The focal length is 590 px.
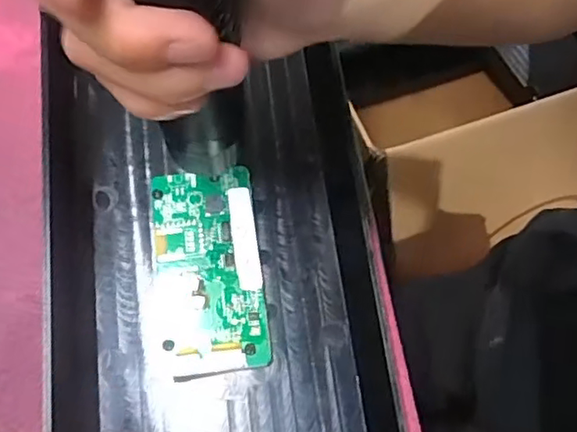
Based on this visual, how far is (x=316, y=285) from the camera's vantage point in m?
0.28

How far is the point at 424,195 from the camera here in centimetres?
58.5

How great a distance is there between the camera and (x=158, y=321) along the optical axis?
0.878 ft

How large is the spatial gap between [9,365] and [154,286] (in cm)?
7.6

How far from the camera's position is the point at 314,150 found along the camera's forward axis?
0.964ft

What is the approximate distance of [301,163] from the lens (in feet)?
0.96

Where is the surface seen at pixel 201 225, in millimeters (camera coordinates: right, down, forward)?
(-41, 5, 280)

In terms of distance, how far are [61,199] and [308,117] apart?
130 millimetres

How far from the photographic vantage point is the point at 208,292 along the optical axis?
269 millimetres

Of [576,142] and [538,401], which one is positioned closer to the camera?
[538,401]

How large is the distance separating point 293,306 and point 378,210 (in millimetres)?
367

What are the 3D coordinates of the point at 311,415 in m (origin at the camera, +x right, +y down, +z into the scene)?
(0.010, 0.088, 0.262)

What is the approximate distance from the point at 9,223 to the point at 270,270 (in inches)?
5.22

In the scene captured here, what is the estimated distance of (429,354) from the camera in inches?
18.63

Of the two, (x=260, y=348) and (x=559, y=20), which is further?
(x=559, y=20)

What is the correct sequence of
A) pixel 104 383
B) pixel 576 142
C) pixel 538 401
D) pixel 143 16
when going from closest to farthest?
pixel 143 16, pixel 104 383, pixel 538 401, pixel 576 142

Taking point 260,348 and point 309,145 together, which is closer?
point 260,348

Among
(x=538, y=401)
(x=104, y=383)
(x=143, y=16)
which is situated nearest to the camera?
(x=143, y=16)

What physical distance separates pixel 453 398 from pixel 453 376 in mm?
16

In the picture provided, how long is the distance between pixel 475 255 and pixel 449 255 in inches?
1.11

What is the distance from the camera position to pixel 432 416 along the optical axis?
0.45m

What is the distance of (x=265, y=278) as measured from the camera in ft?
0.91

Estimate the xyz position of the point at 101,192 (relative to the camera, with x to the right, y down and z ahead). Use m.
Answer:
(-0.092, -0.011, 0.290)
